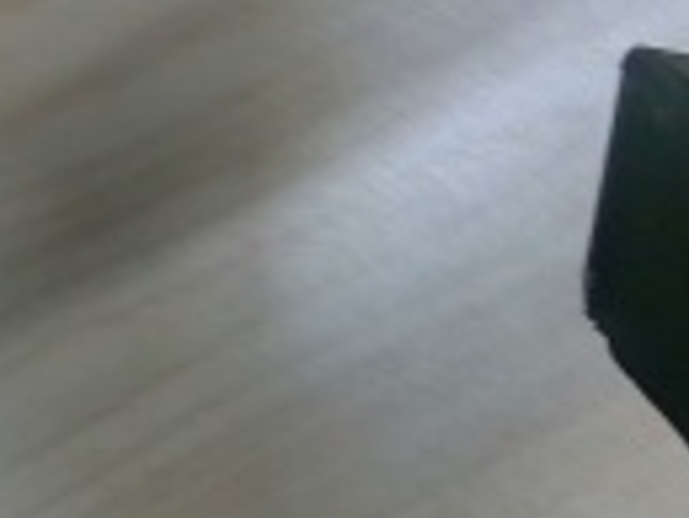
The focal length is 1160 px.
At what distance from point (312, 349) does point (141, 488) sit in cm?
2.8

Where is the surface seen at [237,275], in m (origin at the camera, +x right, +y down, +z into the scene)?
(-0.014, 0.002, 0.147)

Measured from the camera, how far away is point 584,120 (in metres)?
0.152

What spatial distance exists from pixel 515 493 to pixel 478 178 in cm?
4.3

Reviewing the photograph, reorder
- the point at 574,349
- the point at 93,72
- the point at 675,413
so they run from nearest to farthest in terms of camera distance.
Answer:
the point at 675,413
the point at 93,72
the point at 574,349

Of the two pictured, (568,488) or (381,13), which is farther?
(568,488)

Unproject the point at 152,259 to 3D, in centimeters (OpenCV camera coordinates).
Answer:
(-2.4, 0.0, 14.4)

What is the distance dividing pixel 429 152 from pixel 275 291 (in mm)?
26

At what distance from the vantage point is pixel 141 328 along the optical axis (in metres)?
0.146

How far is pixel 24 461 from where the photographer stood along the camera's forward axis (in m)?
0.147

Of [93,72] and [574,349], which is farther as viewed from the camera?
[574,349]

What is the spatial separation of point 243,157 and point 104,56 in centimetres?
2.1

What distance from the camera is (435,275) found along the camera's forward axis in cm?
15.3

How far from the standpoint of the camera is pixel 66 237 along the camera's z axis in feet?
0.462

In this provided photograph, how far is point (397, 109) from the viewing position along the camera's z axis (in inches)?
5.76

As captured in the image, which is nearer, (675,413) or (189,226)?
(675,413)

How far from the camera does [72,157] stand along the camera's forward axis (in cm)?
13.8

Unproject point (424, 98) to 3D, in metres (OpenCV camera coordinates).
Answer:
(0.009, -0.020, 0.147)

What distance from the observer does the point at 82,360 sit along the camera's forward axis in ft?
0.476

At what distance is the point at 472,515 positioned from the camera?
6.40 inches

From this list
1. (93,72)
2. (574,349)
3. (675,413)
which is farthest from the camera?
(574,349)

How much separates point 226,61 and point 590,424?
6.7cm
